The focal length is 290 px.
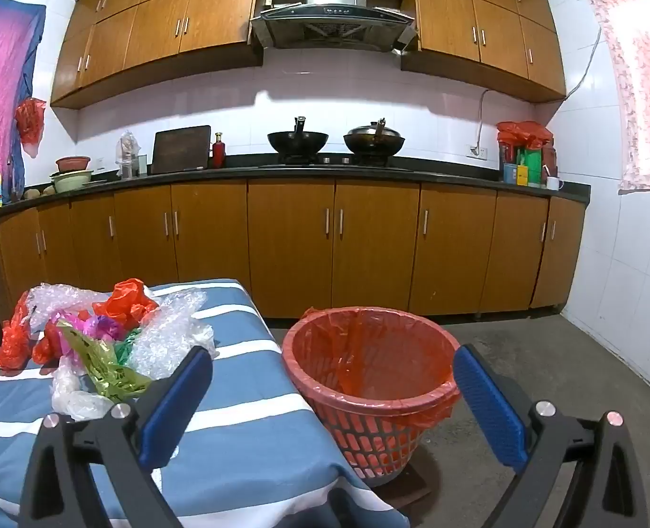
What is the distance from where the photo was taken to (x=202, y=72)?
4.934ft

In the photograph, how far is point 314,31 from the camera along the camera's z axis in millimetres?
1265

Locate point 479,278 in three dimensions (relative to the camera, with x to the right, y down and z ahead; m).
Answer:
(0.793, 0.072, 1.348)

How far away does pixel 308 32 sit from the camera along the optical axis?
1.281 meters

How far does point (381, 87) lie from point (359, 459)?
1.885 metres

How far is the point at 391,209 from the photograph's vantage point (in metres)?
1.247

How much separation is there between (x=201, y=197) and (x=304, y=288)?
2.093 ft

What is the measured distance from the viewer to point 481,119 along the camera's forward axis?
161.9 cm

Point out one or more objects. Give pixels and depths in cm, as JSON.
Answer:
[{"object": "red bin", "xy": [374, 386], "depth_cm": 56.0}]

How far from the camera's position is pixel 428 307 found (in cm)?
139.9

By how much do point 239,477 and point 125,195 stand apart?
1.464 metres

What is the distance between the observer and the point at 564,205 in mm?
1208

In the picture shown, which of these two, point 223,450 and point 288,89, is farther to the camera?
point 288,89

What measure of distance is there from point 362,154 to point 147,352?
1383 millimetres

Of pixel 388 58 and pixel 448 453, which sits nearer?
pixel 448 453

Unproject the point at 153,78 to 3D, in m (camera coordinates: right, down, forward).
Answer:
(-1.160, -1.247, 1.410)

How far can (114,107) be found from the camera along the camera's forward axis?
5.053ft

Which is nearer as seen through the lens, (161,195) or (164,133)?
(161,195)
